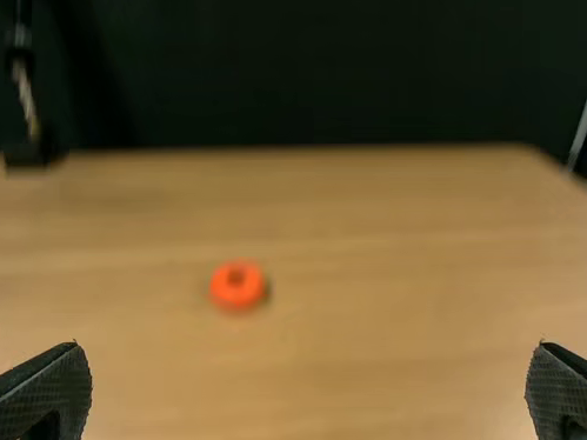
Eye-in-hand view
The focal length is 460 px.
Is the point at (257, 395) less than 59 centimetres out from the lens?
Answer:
yep
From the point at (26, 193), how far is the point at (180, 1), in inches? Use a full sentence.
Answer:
The distance separating the point at (26, 193) and the point at (180, 1) is roughly 13.4 inches.
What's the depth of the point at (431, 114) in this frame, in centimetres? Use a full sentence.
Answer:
The camera sees the point at (431, 114) at a depth of 76.5 centimetres.
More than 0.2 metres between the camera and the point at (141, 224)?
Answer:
yep
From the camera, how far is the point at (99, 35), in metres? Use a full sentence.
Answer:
From the viewpoint of this photo, the point at (99, 35) is 0.655 metres away.
